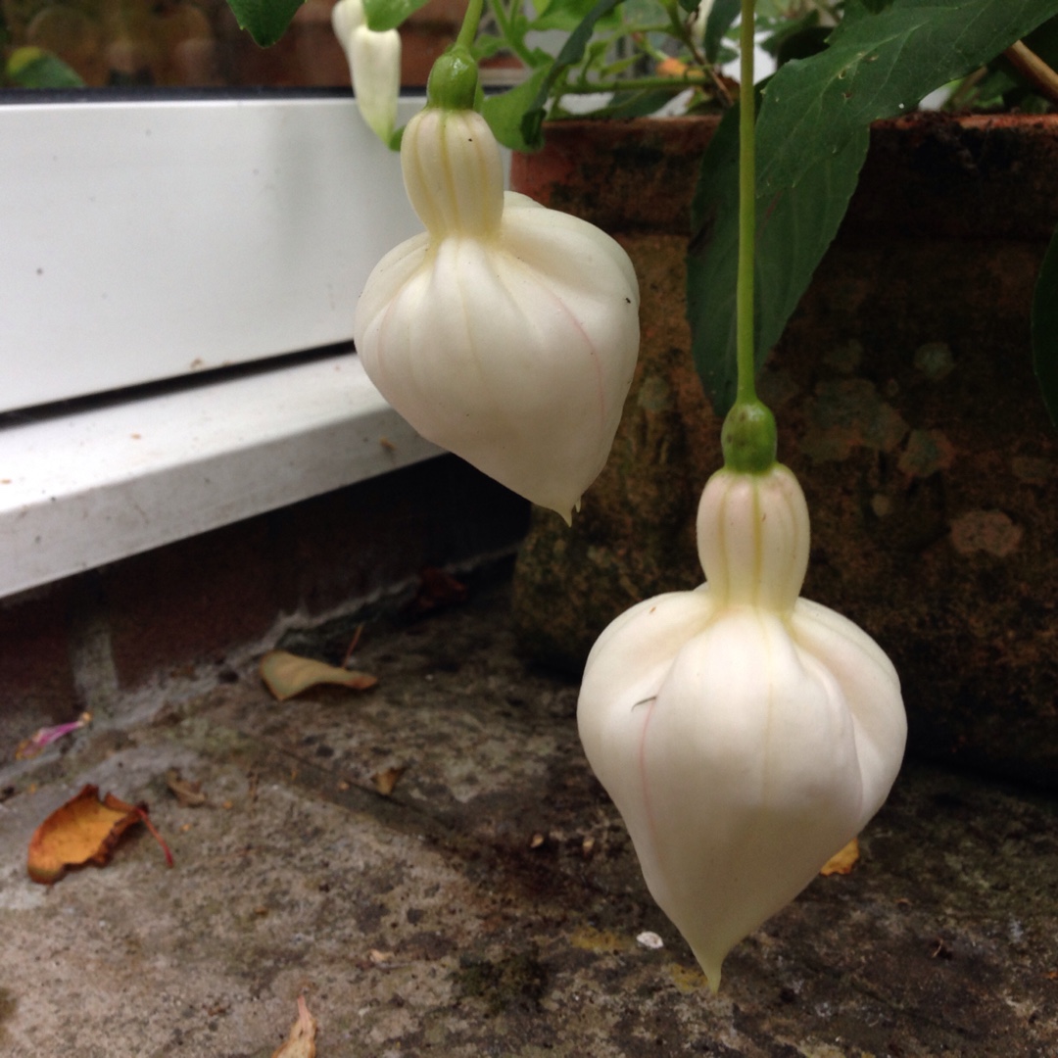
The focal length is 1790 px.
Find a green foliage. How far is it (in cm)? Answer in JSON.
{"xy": [776, 250], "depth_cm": 25.9}
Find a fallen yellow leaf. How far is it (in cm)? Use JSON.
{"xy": [82, 834], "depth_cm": 32.1}
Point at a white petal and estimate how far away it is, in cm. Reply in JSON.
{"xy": [860, 695], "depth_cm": 19.4}
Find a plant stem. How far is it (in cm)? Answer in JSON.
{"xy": [634, 83], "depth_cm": 32.5}
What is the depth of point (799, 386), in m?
0.319
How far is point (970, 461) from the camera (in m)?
0.310
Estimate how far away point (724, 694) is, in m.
0.188
